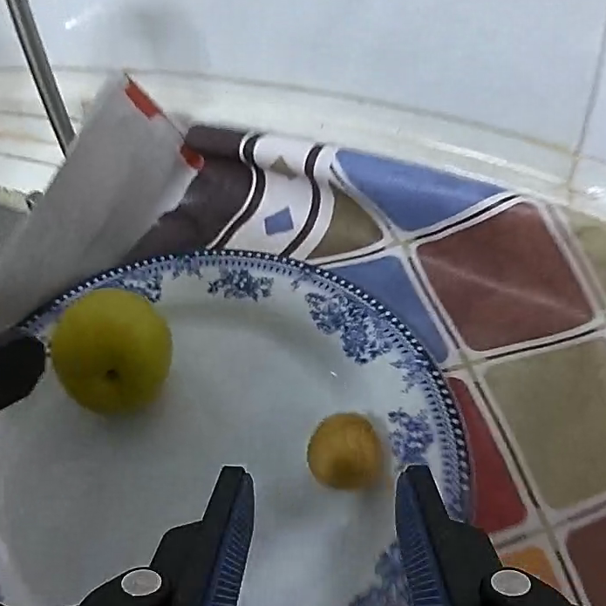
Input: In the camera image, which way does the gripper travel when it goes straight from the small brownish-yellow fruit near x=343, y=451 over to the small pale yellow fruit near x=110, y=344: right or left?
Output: left
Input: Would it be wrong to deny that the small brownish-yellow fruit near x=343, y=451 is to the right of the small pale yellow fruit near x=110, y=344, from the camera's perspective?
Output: yes
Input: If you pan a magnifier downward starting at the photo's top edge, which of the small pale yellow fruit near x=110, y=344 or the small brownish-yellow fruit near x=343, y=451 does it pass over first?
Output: the small pale yellow fruit
